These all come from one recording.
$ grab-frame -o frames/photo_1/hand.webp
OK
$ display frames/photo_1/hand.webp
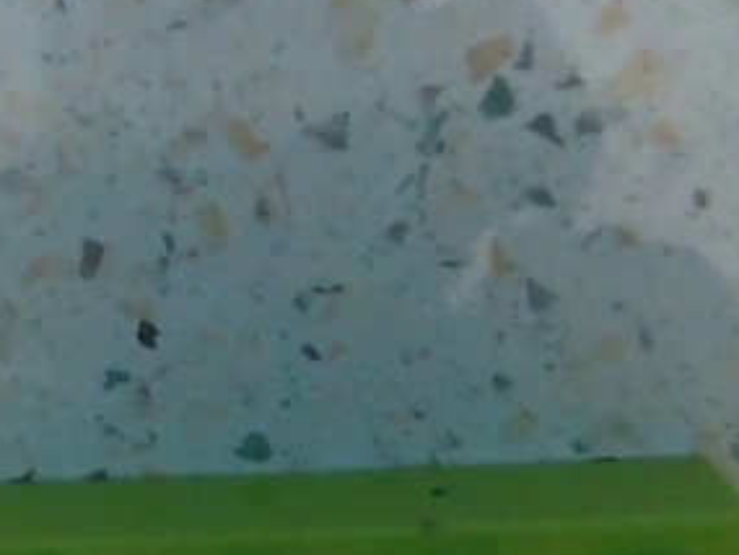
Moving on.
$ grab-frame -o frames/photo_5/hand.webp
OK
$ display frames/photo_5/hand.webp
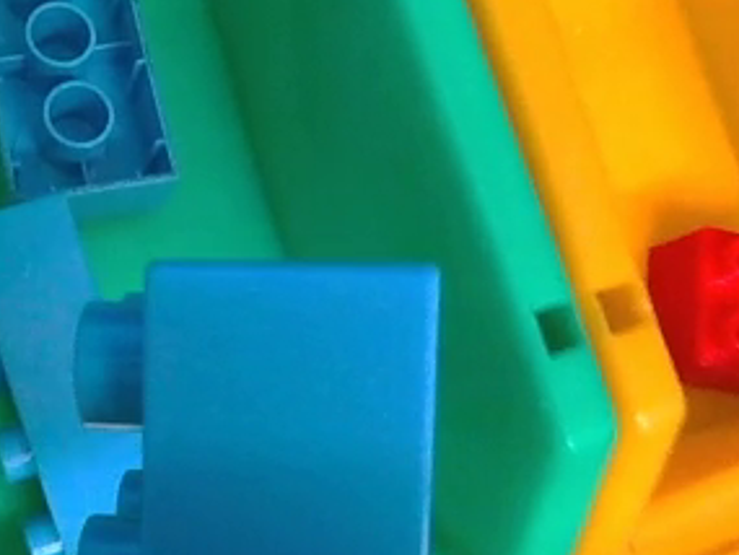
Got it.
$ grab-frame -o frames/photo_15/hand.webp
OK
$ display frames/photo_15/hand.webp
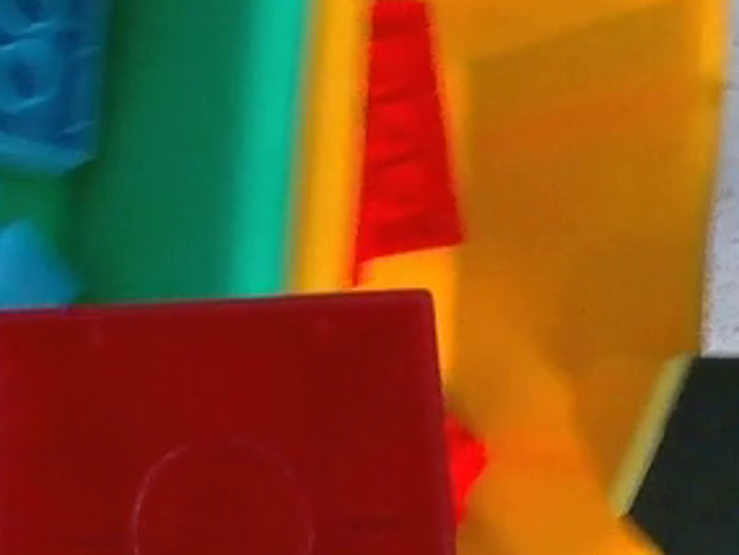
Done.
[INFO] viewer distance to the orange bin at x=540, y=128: 269 millimetres
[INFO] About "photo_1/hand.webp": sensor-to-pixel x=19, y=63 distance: 68 millimetres
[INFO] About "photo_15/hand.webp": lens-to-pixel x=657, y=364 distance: 230 millimetres
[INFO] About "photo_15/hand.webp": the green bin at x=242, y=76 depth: 179 millimetres
